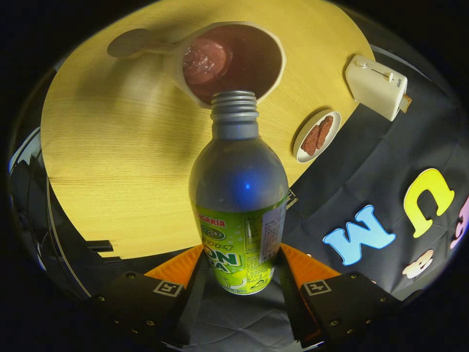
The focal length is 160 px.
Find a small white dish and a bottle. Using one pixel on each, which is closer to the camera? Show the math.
Small white dish: pixel (316, 137), depth: about 40.4 cm
Bottle: pixel (238, 196), depth: about 7.7 cm
Compare the depths: 7.7 < 40.4
Closer: bottle
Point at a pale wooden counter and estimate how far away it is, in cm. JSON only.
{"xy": [114, 161], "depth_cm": 18.1}
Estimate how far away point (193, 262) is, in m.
0.104
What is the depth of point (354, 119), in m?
0.522
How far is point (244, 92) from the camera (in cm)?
7.5
